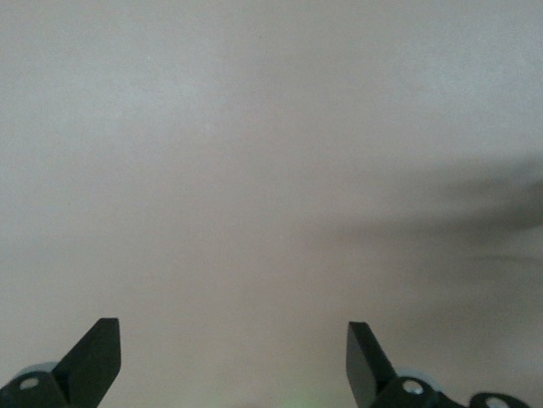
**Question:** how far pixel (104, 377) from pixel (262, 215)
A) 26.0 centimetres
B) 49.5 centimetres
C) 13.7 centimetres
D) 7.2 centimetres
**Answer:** B

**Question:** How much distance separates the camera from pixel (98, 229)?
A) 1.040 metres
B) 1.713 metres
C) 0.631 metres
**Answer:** C

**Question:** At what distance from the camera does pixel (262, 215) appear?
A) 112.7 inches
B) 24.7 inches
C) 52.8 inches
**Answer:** B

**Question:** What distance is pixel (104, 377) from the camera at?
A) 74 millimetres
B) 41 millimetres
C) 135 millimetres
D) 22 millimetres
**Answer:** C

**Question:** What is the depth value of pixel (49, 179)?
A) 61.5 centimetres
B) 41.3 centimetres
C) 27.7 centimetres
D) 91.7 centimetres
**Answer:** A

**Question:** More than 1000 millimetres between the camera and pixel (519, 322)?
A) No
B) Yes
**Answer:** A

